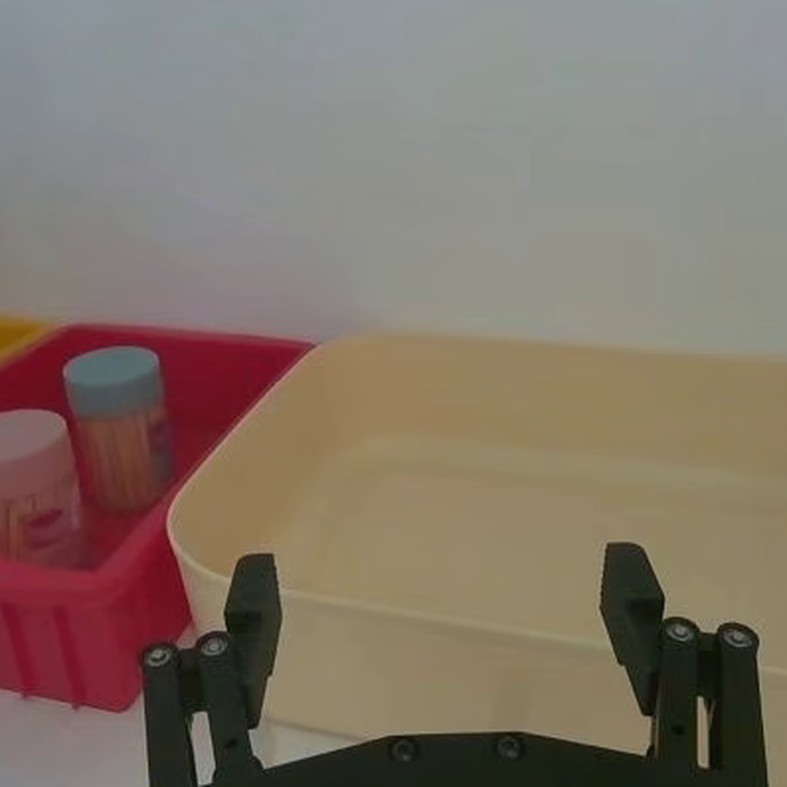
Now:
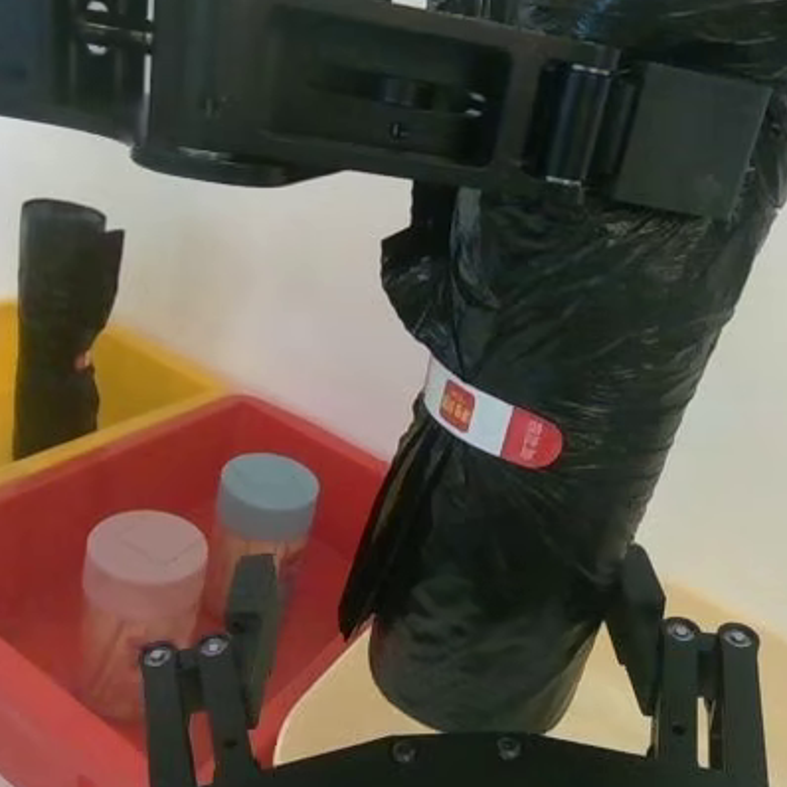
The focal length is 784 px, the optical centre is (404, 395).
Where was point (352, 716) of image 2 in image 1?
[248, 518]
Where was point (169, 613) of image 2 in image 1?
[48, 484]
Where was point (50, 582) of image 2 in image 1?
out of view
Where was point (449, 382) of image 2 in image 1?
moved
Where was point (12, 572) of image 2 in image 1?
out of view
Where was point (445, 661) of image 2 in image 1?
moved
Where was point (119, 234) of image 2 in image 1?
out of view
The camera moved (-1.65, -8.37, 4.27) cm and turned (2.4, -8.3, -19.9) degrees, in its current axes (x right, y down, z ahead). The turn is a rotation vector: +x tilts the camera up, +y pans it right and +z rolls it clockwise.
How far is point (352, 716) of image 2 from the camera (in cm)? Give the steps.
Same point in image 1: (248, 518)
Lens distortion: small
Without the rotation = (248, 518) rotated by (-2.4, 8.3, 19.9) degrees = (323, 508)
Shift in y = 508 − 716 = -208 px
Pixels from centre = 508 − 395 = 113 px
Depth = (focal length × move down − pixels from centre × move ahead) ÷ shift = (784 × (-8.37) − 113 × 4.27) ÷ (-208) = (-6562.08 − 482.51) ÷ (-208) = -7044.59 ÷ (-208) = 33.9 cm
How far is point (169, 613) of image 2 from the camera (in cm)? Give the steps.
Same point in image 1: (48, 484)
Lens distortion: small
Without the rotation = (48, 484) rotated by (-2.4, 8.3, 19.9) degrees = (161, 410)
Shift in y = 410 − 613 = -203 px
Pixels from centre = 410 − 395 = 15 px
Depth = (focal length × move down − pixels from centre × move ahead) ÷ shift = (784 × (-8.37) − 15 × 4.27) ÷ (-203) = (-6562.08 − 64.05) ÷ (-203) = -6626.13 ÷ (-203) = 32.6 cm
